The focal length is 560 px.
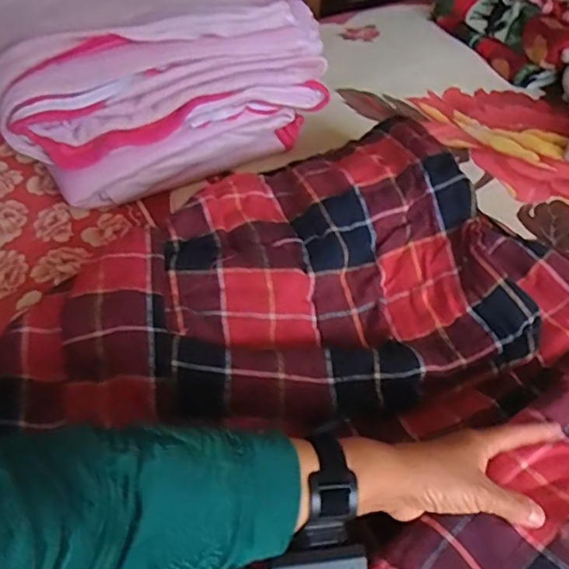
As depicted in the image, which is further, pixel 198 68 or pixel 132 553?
pixel 198 68

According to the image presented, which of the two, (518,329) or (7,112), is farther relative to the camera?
(7,112)

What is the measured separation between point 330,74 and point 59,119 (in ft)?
1.77

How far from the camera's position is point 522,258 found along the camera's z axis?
66.4 centimetres

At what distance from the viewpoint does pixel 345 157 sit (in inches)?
29.47

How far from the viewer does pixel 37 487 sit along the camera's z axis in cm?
27.1

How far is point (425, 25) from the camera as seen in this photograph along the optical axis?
3.995 ft

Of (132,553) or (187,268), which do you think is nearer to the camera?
(132,553)

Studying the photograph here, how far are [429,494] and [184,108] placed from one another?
579 mm

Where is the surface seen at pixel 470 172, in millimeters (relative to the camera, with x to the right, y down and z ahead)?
(291, -176, 877)

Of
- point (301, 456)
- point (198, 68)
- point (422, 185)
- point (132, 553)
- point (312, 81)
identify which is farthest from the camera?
point (312, 81)

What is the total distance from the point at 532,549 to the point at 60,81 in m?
0.69

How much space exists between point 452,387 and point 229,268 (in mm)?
259

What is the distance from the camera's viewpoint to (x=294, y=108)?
33.63 inches

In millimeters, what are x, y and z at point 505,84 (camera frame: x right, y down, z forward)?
(436, -396, 1104)

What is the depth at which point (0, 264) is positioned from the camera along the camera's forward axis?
0.73m

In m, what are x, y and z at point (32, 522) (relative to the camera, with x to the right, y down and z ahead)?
(-0.113, 0.107, 0.253)

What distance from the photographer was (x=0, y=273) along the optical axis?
28.36 inches

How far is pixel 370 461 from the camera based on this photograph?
40.5 centimetres

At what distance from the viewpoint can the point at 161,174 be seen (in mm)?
807

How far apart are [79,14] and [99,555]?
746 mm

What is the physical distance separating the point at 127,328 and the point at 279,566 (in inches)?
10.38

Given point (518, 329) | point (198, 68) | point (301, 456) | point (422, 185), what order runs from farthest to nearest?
point (198, 68)
point (422, 185)
point (518, 329)
point (301, 456)
